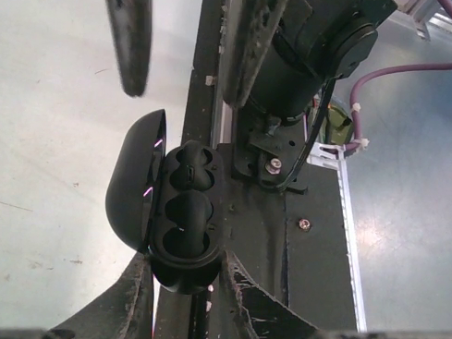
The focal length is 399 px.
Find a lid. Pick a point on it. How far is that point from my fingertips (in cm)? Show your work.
Where the fingertips would meet: pixel (190, 258), depth ~ 14.9 cm
Lid: pixel (130, 182), depth ~ 12.7 cm
Forward = object depth - fingertip depth = 12.7 - 14.9 = -2.2 cm
Right of the fingertips ~ -1.9 cm
Down from the fingertips ~ -2.7 cm
Distance = sqrt(forward**2 + right**2 + down**2) = sqrt((-2.2)**2 + (-1.9)**2 + (-2.7)**2) = 4.0 cm
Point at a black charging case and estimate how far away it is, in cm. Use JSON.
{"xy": [183, 219], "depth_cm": 12.7}
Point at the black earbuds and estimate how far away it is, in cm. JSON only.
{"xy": [193, 168], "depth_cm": 13.9}
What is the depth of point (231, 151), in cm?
34.1
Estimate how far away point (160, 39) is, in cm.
39.0
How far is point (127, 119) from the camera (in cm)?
32.9
